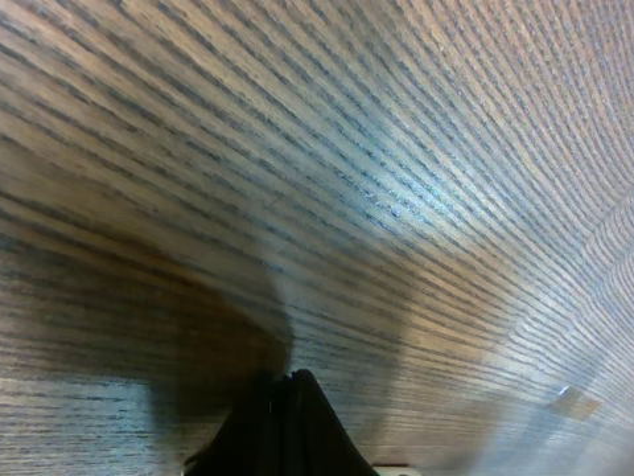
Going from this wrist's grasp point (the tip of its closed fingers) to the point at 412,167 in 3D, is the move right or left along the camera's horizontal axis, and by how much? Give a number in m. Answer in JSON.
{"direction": "right", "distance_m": 0.027}

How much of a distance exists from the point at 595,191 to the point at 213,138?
4.63 inches

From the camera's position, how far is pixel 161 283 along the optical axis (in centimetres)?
6.9

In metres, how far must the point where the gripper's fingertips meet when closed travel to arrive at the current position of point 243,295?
0.028

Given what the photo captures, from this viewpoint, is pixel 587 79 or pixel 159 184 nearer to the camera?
pixel 159 184

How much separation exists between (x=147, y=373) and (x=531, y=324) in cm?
13.3

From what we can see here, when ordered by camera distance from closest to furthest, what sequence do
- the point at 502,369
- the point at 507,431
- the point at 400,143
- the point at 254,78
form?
the point at 254,78 < the point at 400,143 < the point at 502,369 < the point at 507,431

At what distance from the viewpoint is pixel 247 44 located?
58mm

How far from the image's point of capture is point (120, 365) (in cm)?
7.3

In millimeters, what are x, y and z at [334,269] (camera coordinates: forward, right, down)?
(89, 4, 6)

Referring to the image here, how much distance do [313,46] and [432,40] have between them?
2.3cm

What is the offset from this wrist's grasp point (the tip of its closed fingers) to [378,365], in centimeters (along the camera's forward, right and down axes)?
(2.3, 2.4, 0.1)

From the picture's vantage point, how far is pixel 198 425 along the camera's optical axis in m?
0.092

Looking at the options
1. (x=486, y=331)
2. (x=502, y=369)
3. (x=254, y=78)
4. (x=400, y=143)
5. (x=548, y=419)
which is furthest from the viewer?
(x=548, y=419)

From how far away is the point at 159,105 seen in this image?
0.055m

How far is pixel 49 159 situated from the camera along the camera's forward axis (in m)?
0.052

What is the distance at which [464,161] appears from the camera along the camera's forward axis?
93 millimetres

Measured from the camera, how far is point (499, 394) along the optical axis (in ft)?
0.582

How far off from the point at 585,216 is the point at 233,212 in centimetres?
11.5

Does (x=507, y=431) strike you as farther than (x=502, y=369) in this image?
Yes

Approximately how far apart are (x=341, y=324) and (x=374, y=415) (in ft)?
0.158

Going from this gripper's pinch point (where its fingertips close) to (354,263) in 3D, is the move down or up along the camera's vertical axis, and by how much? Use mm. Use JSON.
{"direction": "up", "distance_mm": 29}

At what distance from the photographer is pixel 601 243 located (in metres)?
0.151

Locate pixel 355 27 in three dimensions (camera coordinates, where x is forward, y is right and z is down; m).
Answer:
(0.065, 0.006, -0.032)

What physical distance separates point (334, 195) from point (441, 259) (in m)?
0.041

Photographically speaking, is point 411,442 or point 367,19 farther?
point 411,442

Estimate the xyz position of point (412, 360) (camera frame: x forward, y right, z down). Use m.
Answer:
(0.126, 0.027, 0.035)
